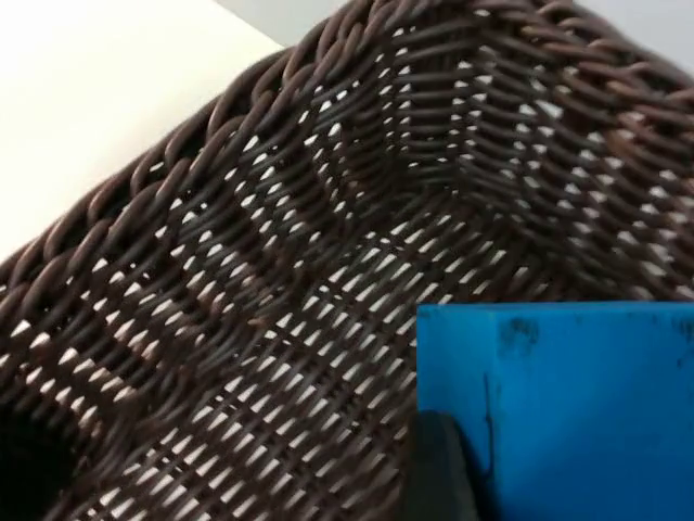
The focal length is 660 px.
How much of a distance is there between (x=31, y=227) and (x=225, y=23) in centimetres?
22.7

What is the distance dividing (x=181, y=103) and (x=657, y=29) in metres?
0.332

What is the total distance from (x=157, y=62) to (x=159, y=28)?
1.37 inches

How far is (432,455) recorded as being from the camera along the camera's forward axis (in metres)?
0.096

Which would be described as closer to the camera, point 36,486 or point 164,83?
point 36,486

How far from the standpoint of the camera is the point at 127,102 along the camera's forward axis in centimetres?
50.3

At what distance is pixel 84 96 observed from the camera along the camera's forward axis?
1.647ft

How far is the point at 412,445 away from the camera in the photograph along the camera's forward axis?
100 mm

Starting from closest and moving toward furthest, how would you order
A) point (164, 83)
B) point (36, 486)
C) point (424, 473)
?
point (424, 473), point (36, 486), point (164, 83)

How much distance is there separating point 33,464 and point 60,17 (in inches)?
18.59

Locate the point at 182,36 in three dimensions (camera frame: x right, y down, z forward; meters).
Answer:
(-0.131, -0.195, 0.534)

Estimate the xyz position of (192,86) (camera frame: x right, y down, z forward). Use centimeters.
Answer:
(-11.9, -14.9, 51.4)

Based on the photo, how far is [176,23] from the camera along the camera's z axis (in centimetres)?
53.9

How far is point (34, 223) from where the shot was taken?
455 mm

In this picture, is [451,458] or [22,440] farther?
[22,440]

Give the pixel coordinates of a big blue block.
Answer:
(564,413)

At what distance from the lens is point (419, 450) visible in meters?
0.098

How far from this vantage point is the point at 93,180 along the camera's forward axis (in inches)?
18.60
